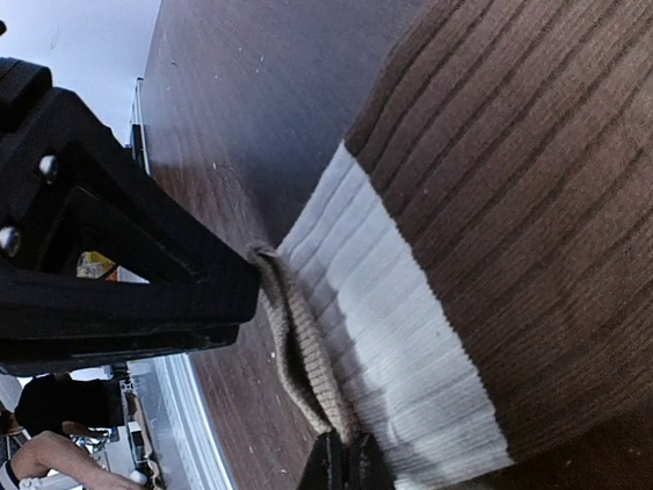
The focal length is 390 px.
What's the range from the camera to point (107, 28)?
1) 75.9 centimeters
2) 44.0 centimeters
2)

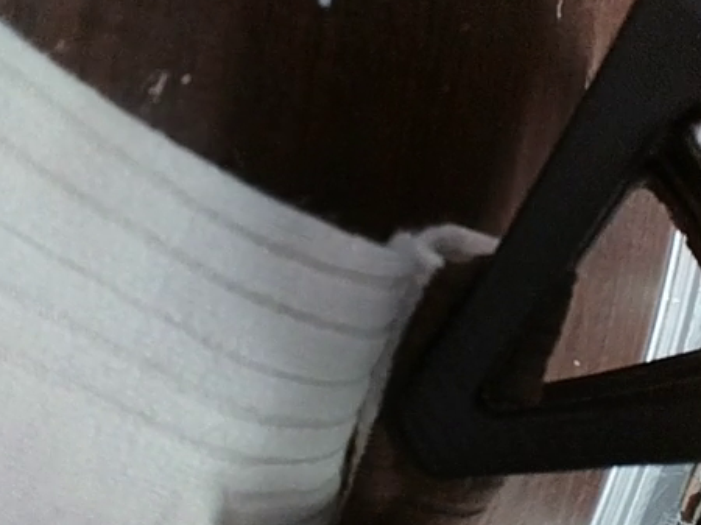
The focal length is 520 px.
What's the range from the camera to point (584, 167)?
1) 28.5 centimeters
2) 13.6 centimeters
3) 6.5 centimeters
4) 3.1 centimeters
3)

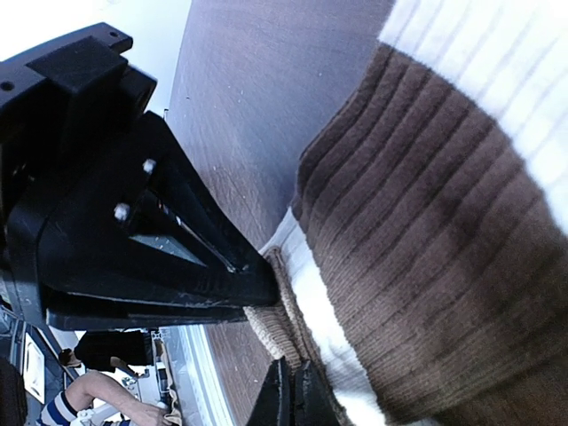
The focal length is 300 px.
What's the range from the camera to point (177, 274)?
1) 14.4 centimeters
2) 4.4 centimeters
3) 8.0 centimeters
3)

